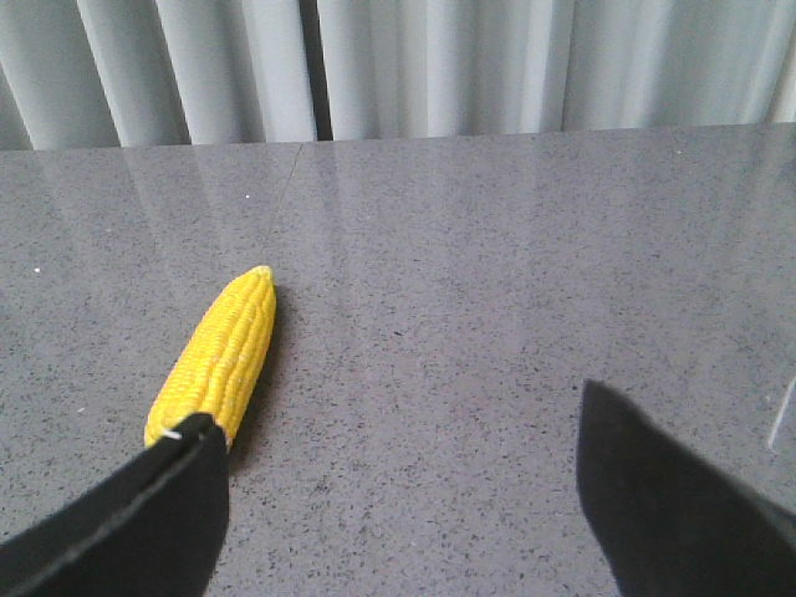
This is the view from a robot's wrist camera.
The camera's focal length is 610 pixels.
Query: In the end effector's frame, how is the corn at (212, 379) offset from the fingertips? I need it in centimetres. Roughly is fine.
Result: left by 11cm, down by 10cm and forward by 20cm
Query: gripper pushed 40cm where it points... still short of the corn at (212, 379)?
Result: no
